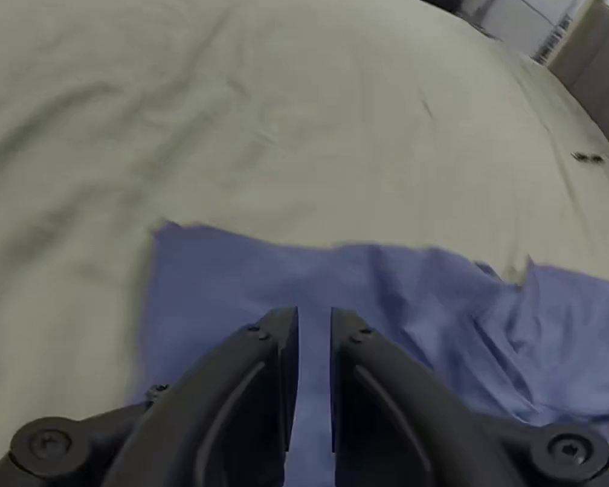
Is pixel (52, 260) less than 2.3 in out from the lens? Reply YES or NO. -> NO
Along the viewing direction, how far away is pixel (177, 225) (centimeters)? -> 18.1 cm
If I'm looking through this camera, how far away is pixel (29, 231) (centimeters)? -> 14.5 cm
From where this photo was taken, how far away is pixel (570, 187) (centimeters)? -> 40.5 cm
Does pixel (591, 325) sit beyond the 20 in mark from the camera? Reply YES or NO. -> NO
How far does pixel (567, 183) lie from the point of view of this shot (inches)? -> 16.0 in
